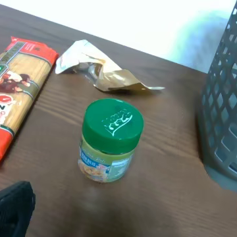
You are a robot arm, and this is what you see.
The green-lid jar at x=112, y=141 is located 0.119 m from the end effector's fingertips.
